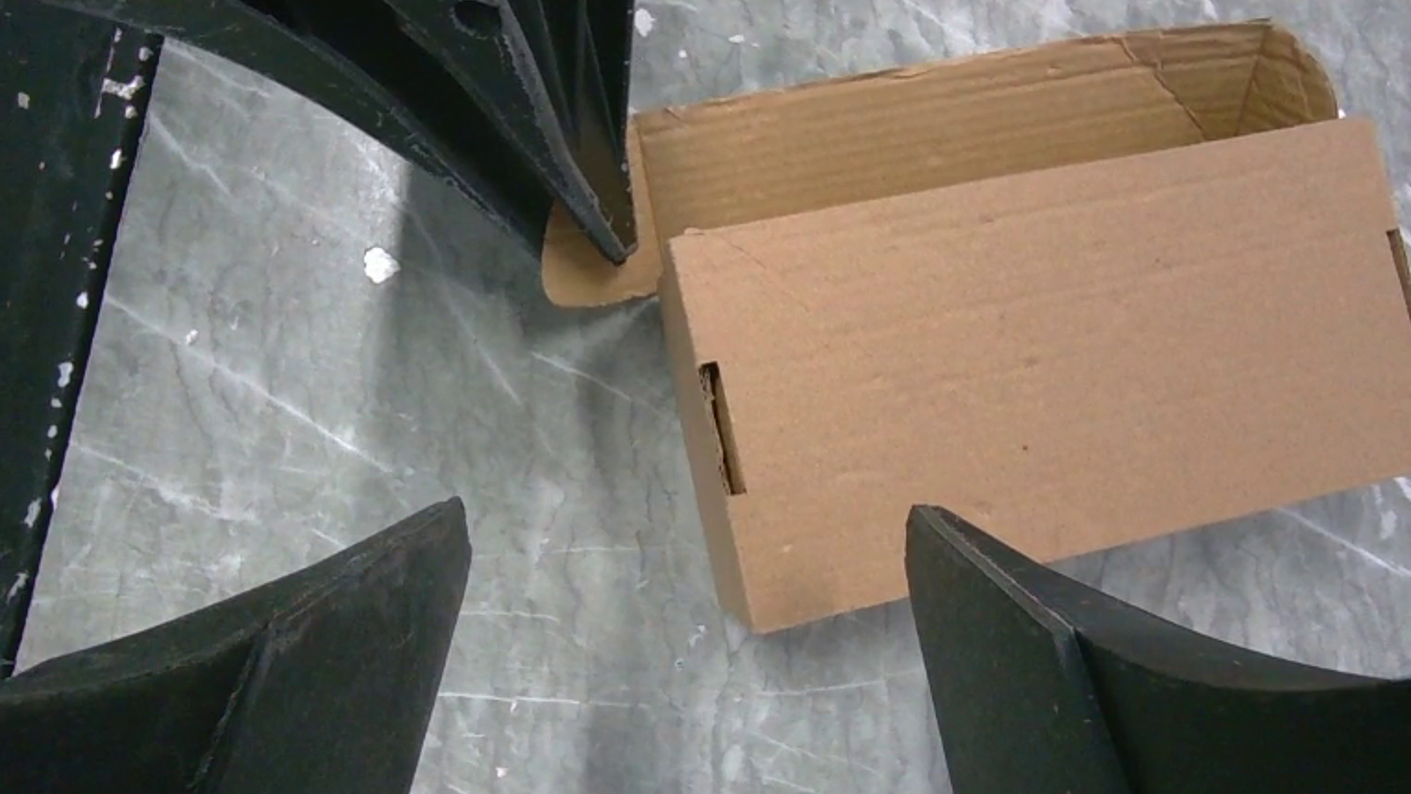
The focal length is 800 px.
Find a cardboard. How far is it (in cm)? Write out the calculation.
Position in the image: (857, 137)
Opposite edges: (548, 229), (1291, 36)
Apparent size = √((1291 - 548)² + (229 - 36)²) = 768 px
Real size ≈ 20.6 cm
Distance from the camera = focal length × real size / apparent size = 800 × 20.6 / 768 = 21.5 cm
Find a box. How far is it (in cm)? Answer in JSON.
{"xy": [1038, 298], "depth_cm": 18.8}
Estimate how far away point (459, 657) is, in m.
0.220
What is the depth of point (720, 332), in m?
0.180
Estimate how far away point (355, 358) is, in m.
0.225
